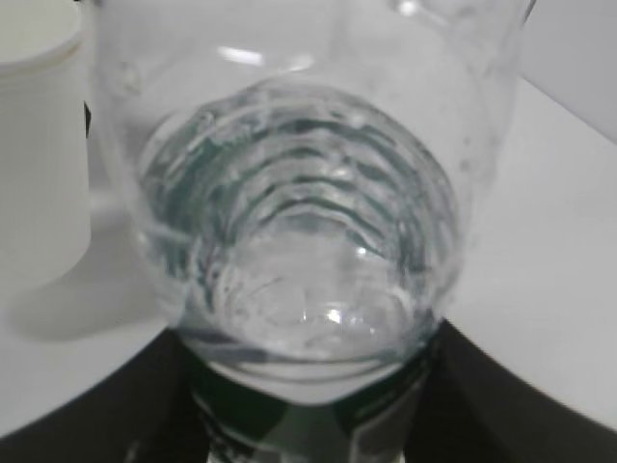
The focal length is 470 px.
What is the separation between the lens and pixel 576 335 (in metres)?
0.249

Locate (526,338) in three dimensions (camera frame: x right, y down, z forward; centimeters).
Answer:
(11.0, 6.3, 24.2)

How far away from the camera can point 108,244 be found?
24.1cm

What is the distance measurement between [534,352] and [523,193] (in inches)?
5.53

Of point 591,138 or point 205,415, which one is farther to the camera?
point 591,138

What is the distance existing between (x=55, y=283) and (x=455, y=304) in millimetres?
197

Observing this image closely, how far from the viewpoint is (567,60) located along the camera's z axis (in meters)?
0.457

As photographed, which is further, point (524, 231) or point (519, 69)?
point (519, 69)

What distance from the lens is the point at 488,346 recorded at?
0.766 ft

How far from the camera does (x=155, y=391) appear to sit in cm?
7.4

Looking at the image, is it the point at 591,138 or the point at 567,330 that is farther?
the point at 591,138

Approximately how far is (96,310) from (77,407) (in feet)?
0.508

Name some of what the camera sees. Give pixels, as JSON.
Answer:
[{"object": "cup", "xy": [39, 145]}, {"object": "bottle", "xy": [300, 241]}]

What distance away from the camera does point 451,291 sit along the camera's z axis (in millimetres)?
254

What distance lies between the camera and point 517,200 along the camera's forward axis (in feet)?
1.095

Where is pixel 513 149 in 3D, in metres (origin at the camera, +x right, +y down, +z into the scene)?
(0.165, -0.052, 0.386)

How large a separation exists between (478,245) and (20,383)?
0.243 meters

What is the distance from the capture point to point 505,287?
10.48 inches
